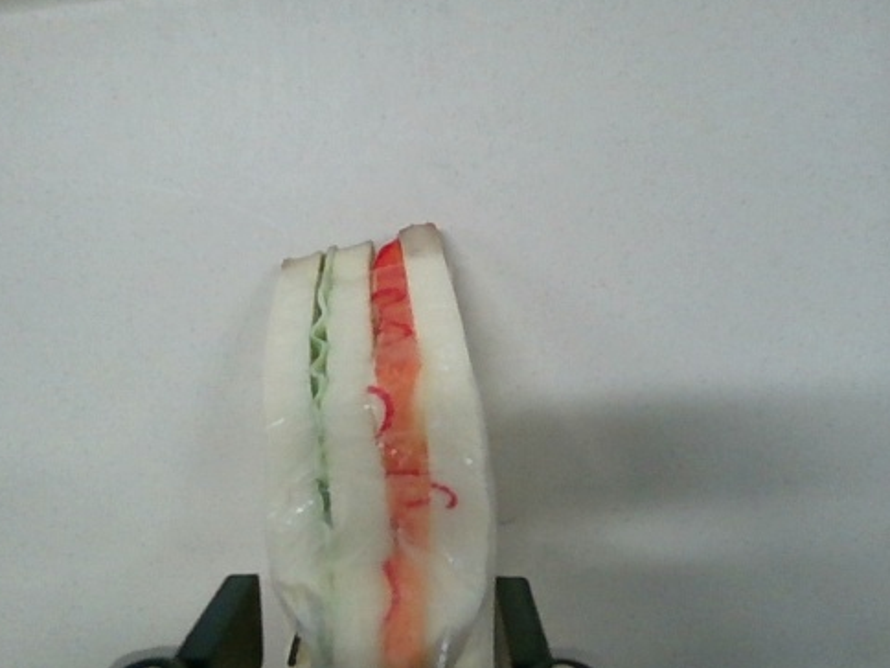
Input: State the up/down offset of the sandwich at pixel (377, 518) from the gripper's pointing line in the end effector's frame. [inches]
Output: up by 1.0 inches
